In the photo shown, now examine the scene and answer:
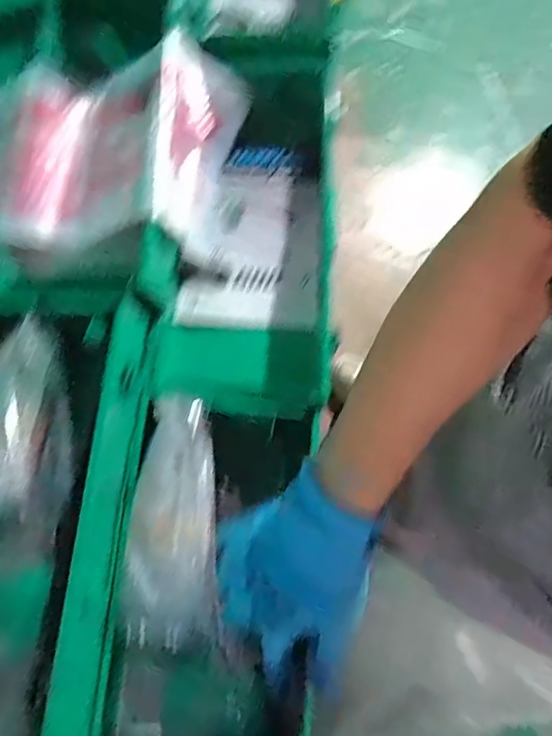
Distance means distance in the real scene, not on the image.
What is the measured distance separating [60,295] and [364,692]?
0.68 metres

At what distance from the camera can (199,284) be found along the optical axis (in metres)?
0.52

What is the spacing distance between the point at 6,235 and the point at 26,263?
38mm

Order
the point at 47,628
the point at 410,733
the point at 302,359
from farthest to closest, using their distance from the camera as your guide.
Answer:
the point at 410,733
the point at 302,359
the point at 47,628

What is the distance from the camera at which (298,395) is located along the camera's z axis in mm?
454

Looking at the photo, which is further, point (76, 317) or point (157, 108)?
point (157, 108)

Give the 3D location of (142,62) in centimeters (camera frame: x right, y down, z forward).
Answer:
(-12.9, -29.7, 47.8)

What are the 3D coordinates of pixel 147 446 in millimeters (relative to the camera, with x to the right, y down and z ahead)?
(-106, 63, 440)

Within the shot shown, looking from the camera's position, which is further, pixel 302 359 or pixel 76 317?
pixel 302 359

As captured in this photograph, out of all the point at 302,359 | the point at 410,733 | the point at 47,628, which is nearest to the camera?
the point at 47,628

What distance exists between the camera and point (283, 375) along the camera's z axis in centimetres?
46.6

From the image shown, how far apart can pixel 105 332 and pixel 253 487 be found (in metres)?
0.17

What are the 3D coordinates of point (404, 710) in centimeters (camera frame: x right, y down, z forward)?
(17.0, 45.4, 78.7)

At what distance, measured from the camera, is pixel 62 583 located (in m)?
0.39

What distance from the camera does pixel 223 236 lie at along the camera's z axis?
51.8 cm

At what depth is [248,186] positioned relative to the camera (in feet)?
1.75

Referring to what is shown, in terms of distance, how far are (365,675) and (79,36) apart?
2.830 ft

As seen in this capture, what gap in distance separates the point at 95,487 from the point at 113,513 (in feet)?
0.08

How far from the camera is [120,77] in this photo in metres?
0.48

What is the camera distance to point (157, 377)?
0.44 metres

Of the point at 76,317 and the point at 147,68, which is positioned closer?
the point at 76,317

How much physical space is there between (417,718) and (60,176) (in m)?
0.82

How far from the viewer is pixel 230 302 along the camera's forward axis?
52.5 cm
